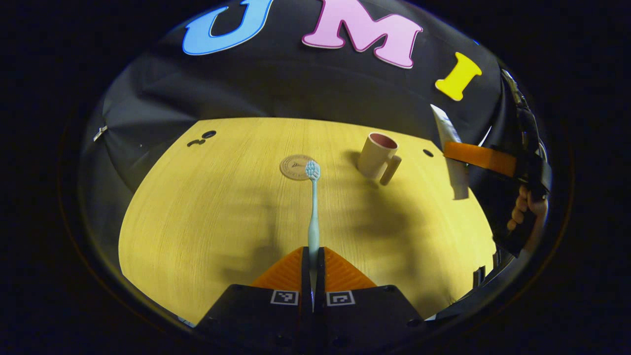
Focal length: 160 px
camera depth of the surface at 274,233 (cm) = 24.8
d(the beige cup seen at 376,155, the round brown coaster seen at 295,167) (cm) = 19.3
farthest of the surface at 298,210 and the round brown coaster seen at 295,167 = round brown coaster seen at 295,167
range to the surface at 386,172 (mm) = 316
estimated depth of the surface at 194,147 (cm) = 37.3
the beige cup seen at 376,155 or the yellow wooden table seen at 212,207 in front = yellow wooden table
